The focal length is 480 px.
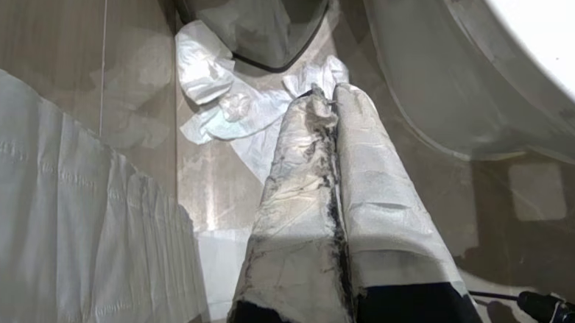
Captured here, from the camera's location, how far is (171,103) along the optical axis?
75.2 centimetres

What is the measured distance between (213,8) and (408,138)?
0.358 metres

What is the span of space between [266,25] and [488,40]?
1.148 feet

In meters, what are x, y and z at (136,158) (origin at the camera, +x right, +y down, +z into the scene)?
(-0.185, -0.004, 0.587)

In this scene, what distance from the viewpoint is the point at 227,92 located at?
0.757 metres

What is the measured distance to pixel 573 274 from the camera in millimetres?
671

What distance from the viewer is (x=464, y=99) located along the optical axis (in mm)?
616

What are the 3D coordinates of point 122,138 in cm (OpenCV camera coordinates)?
(-18.8, -2.7, 54.4)

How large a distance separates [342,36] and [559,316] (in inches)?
20.00

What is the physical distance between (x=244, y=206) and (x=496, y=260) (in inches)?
14.69

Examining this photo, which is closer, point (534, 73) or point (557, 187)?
point (534, 73)

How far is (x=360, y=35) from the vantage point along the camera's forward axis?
0.799 m

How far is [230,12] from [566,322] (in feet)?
1.784

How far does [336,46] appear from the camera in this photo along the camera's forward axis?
0.795 meters

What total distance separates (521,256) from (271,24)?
1.560 ft

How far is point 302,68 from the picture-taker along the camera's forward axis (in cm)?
78.3

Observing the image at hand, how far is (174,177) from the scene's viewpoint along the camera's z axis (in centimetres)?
75.0

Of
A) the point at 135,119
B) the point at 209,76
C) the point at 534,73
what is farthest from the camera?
the point at 209,76

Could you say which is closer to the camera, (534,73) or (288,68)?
(534,73)

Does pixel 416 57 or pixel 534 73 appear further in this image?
pixel 416 57

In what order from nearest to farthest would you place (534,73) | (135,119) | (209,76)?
(534,73)
(135,119)
(209,76)

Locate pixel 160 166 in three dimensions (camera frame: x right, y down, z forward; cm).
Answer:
(-18.0, 0.6, 68.1)

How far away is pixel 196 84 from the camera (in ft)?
2.459
